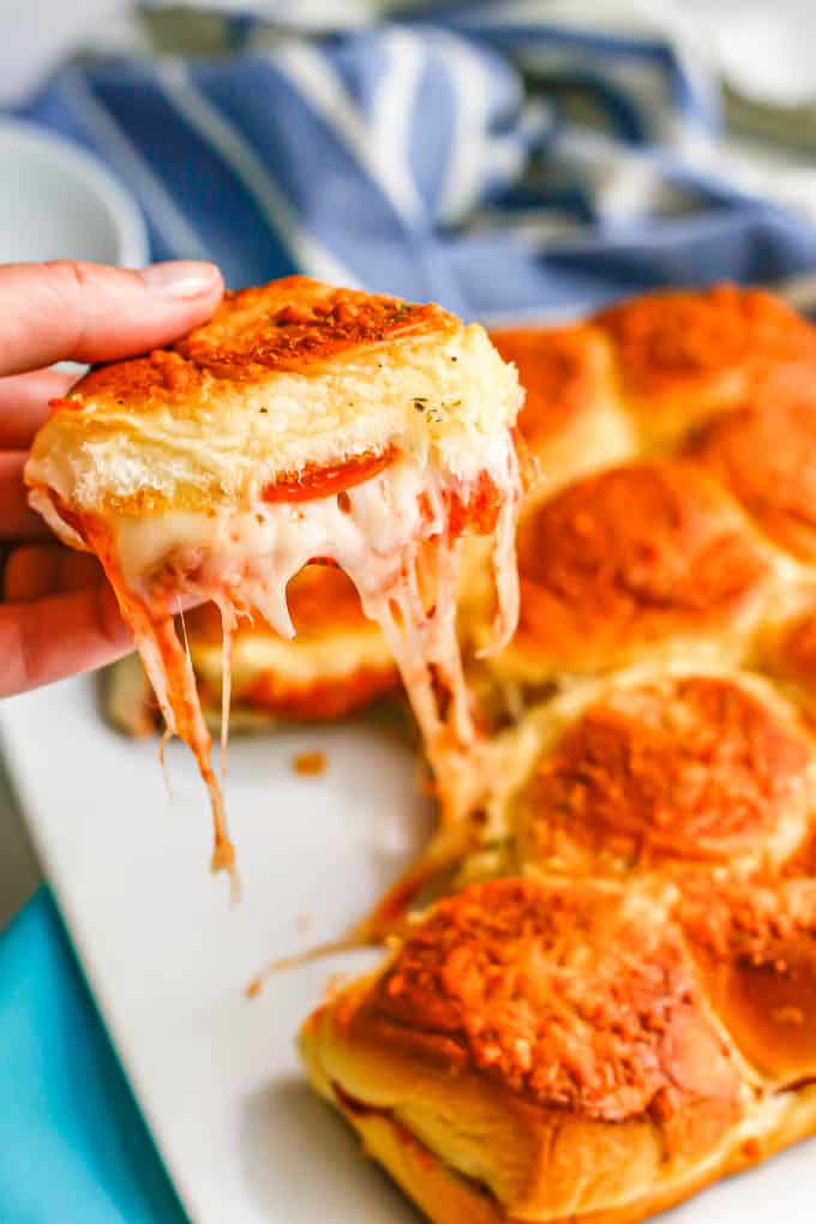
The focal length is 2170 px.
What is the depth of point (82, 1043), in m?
0.349
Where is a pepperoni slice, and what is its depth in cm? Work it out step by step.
Pixel: (325, 479)
Opposite edges: (262, 497), (393, 456)
Apparent span = sqrt((393 - 262)^2 + (497 - 456)^2) = 137 px
Real span ≈ 1.8 cm
Distance from the camera = focal length * real span / apparent span = 2170 * 1.8 / 137 = 28.5 cm
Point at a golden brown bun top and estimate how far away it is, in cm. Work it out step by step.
Pixel: (269, 340)
Opposite edges: (78, 387), (438, 306)
Apparent span = sqrt((438 - 78)^2 + (387 - 306)^2) = 369 px
Real span ≈ 5.1 cm
Distance from the camera = focal length * real span / apparent span = 2170 * 5.1 / 369 = 30.0 cm
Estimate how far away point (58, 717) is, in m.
0.398
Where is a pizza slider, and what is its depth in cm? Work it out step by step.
Pixel: (295, 483)
Opposite edges: (30, 497), (515, 468)
Apparent span = sqrt((515 - 30)^2 + (497 - 468)^2) = 486 px
Real span ≈ 6.5 cm
Distance from the camera = focal length * real span / apparent span = 2170 * 6.5 / 486 = 29.0 cm
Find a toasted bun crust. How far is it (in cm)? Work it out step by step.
Pixel: (276, 402)
Opposite edges: (35, 449), (511, 369)
Apparent span = sqrt((511 - 35)^2 + (449 - 369)^2) = 483 px
Real span ≈ 6.5 cm
Distance from the camera = focal length * real span / apparent span = 2170 * 6.5 / 483 = 29.2 cm
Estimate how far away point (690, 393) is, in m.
0.420
